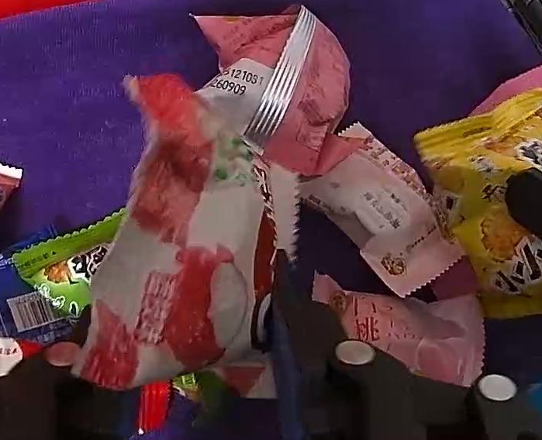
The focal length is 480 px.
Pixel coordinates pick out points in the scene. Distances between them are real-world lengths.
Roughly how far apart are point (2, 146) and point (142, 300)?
0.458 feet

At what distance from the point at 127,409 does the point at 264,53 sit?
0.123 meters

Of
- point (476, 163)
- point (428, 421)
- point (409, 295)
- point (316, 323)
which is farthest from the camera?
point (409, 295)

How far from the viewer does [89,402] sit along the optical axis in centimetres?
7.4

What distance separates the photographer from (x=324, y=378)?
3.17 inches

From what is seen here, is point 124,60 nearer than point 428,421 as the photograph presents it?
No

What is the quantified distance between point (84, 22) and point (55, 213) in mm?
79

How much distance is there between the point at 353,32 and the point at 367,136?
0.062m

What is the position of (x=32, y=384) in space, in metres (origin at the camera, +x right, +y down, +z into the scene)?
(-0.038, 0.029, 0.069)

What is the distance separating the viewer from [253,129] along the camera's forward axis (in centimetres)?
15.1

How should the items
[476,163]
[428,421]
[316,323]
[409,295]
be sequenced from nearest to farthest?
[428,421], [316,323], [476,163], [409,295]

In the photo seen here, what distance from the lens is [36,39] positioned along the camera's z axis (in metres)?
0.164

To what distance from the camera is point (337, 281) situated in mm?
188

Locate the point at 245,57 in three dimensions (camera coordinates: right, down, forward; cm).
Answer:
(-0.8, -5.5, 15.6)

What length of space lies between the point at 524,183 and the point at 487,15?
0.155 meters

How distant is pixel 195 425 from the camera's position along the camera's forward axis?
6.15 inches

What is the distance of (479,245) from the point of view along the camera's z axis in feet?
0.542

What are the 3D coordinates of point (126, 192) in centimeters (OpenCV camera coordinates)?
(-5.6, -1.0, 18.1)

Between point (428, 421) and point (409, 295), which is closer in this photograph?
point (428, 421)

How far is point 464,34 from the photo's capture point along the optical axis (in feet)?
0.793

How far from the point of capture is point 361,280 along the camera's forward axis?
19.1 cm

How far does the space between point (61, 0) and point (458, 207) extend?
0.586 feet

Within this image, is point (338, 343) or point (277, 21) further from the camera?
point (277, 21)
